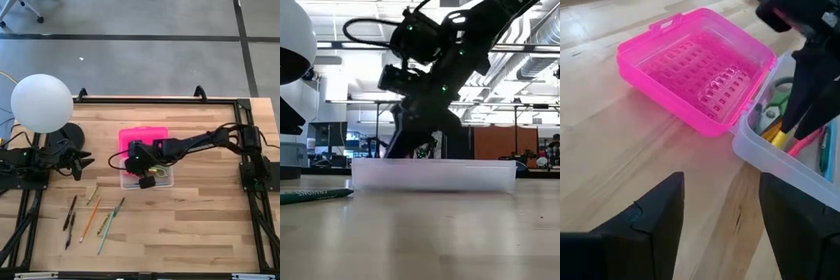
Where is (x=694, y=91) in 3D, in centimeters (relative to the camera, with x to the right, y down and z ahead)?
(-0.6, -5.6, 29.1)

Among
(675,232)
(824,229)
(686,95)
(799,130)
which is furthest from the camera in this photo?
(686,95)

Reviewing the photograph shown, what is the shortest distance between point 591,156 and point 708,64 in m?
0.20

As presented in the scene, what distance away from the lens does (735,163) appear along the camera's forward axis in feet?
0.80

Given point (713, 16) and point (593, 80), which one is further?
point (713, 16)

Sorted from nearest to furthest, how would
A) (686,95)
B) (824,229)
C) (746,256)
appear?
1. (824,229)
2. (746,256)
3. (686,95)

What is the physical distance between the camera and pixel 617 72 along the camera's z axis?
274mm

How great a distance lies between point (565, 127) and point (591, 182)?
5.6 centimetres

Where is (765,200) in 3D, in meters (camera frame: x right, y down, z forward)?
(0.025, 0.023, 0.096)

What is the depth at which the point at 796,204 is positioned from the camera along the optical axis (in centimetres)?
7.5

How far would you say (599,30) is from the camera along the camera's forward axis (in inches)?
12.38

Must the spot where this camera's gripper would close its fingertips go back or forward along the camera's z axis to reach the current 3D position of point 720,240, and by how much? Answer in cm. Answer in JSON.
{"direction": "forward", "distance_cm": 7.9}

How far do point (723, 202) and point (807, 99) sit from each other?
0.12m

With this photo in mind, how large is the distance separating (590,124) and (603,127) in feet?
0.04

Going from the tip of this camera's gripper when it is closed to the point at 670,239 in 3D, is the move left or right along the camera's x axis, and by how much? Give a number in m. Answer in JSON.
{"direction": "left", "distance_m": 0.021}

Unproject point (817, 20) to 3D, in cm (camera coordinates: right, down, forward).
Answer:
(9.1, -9.3, 19.3)

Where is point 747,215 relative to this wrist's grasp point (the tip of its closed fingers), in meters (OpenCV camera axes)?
(0.028, 0.043, 0.100)

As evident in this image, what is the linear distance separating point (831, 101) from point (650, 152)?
6.70 inches

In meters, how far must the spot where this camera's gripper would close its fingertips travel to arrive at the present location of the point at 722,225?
0.10

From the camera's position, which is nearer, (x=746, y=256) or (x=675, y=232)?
(x=675, y=232)

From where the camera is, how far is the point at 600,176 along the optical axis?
190 mm

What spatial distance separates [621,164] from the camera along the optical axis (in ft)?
0.67

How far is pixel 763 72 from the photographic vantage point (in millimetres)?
331

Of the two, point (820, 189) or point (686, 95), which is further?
point (686, 95)

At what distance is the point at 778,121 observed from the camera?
287 mm

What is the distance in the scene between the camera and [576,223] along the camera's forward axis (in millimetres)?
163

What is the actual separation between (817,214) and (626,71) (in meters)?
0.22
